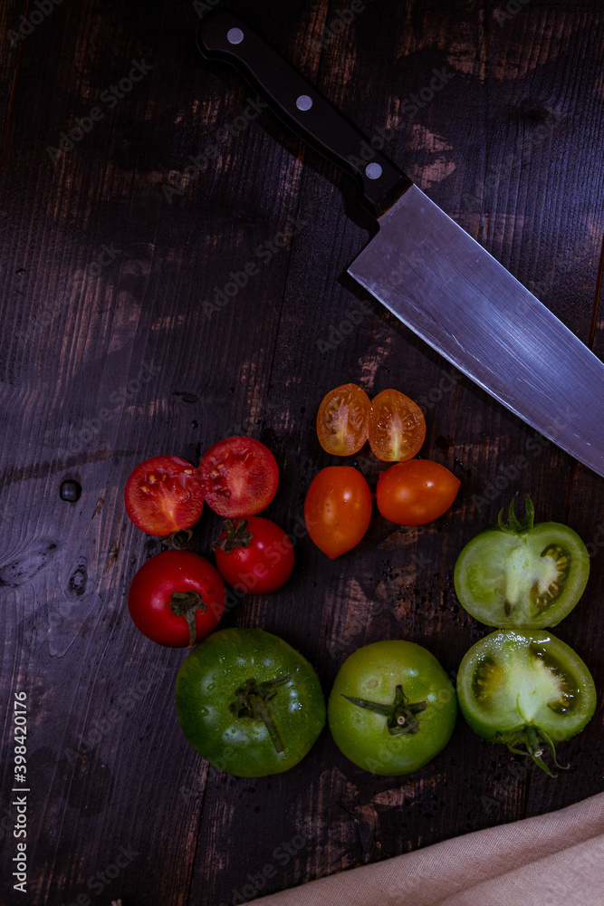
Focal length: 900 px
the halved red tomato at (238, 477) camera range ... 39.9 cm
Euclidean distance the whole red tomato at (177, 598) to point (150, 296) ... 14.2 cm
line length the green tomato at (250, 703) to the halved green tomato at (524, 691) ... 11.9 cm
distance from camera to the whole red tomato at (177, 598) ... 38.5 cm
the black knife handle depth value ... 39.9 cm
the green tomato at (250, 703) depth estimate ... 36.7 cm
